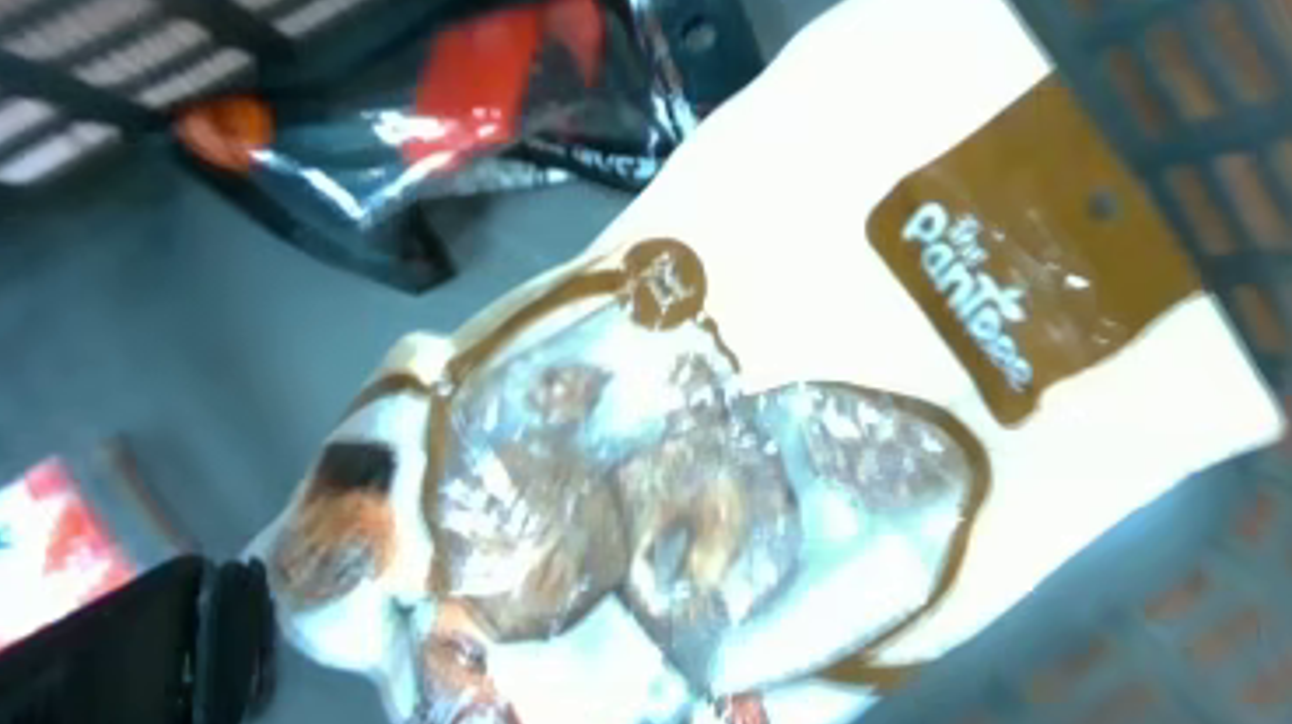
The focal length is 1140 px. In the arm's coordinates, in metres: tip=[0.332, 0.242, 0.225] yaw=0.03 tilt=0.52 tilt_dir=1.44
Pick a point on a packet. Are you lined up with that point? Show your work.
Packet: pixel (758, 452)
Where the gripper would land: (738, 394)
Error right in the image ≈ 0.005 m
Error up in the image ≈ -0.015 m
Image right, in the arm's axes = (cos(yaw), sin(yaw)) = (cos(0.03), sin(0.03)) = (1.000, 0.030)
Image up, in the arm's axes = (-sin(yaw), cos(yaw)) = (-0.030, 1.000)
Move = error right × image right + error up × image up = 0.005 × (1.000, 0.030) + (-0.015) × (-0.030, 1.000) = (0.005, -0.015) m
Goal = tip + move = (0.332, 0.242) + (0.005, -0.015) = (0.337, 0.227) m
Length of the move = √(0.005² + (-0.015)²) = 0.016 m
Lined up (within 0.02 m)? 0.016 < 0.02, so yes
